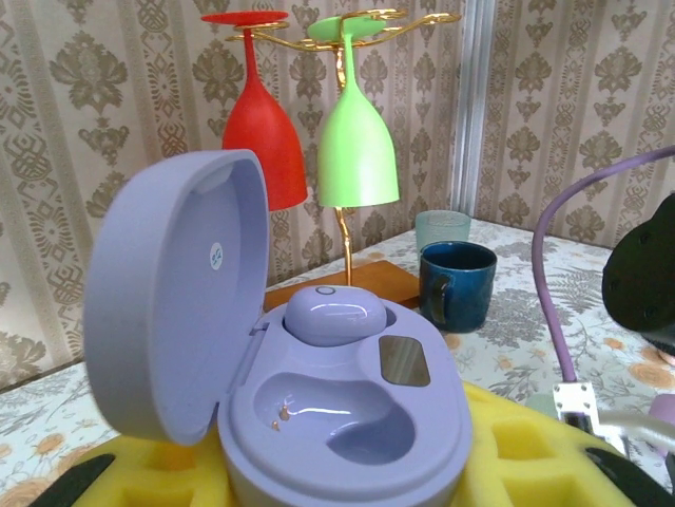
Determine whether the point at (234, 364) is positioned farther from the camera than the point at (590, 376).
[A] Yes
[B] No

[B]

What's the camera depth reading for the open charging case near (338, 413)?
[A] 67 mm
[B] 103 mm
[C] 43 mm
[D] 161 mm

[A]

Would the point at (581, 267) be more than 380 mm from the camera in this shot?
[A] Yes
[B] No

[A]

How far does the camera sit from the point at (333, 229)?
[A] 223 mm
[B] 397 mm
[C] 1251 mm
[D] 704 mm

[D]

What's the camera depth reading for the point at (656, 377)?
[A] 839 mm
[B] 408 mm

[B]

